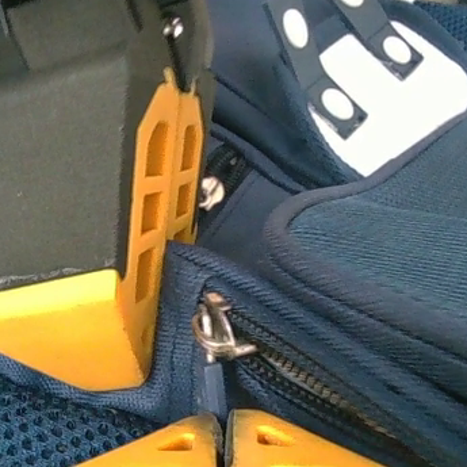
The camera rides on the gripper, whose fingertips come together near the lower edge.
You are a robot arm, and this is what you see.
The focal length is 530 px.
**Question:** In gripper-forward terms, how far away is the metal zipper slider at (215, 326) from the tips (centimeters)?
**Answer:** 1.6 centimetres

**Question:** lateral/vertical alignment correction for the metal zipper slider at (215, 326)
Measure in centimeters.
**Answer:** 0.4 centimetres to the left and 1.5 centimetres up

